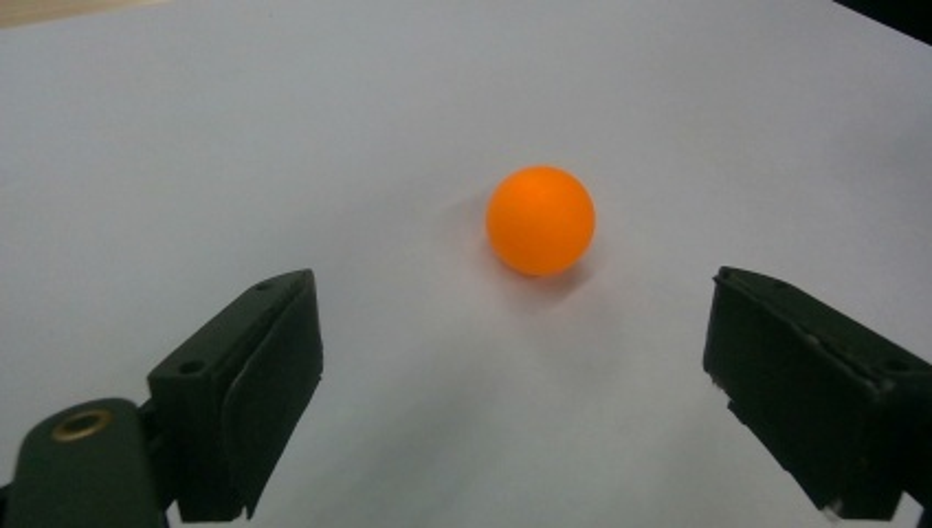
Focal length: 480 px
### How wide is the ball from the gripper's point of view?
Around 3.8 cm.

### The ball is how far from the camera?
Around 16.1 cm.

